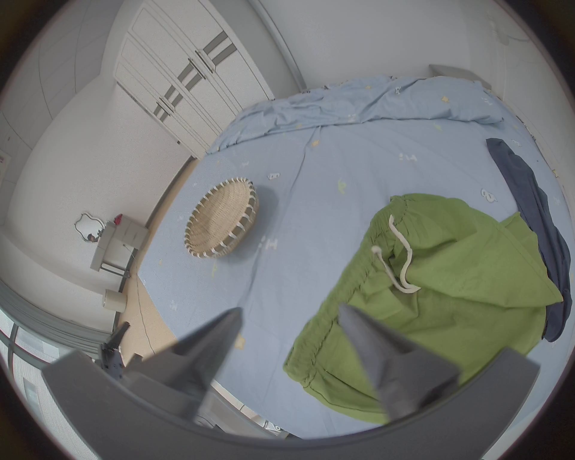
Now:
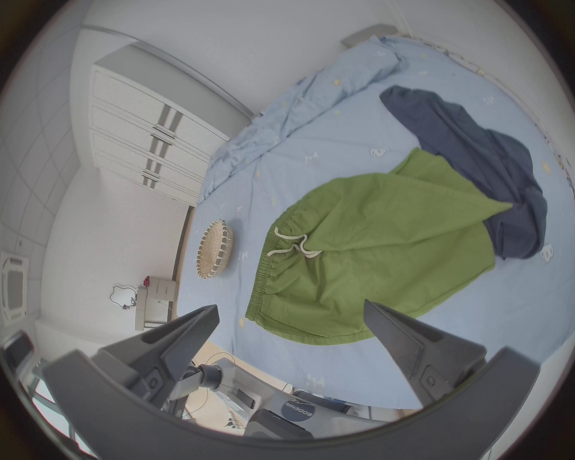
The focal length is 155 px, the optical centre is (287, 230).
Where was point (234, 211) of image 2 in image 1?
[264, 176]
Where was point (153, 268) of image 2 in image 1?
[129, 208]
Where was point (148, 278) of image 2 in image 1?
[121, 216]
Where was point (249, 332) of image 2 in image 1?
[249, 362]
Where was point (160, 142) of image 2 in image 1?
[194, 71]
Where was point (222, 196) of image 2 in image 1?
[247, 154]
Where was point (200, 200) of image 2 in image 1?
[211, 151]
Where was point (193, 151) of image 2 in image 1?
[226, 96]
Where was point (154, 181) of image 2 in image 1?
[166, 113]
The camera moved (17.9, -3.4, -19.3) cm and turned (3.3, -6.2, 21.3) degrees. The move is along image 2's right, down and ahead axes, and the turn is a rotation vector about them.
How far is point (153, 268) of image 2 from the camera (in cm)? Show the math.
Same point in image 1: (129, 208)
Lens distortion: too large to triangulate
Depth by eye ≈ 231.8 cm
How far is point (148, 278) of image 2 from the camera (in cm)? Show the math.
Same point in image 1: (121, 216)
Lens distortion: too large to triangulate
Depth by eye ≈ 222.3 cm
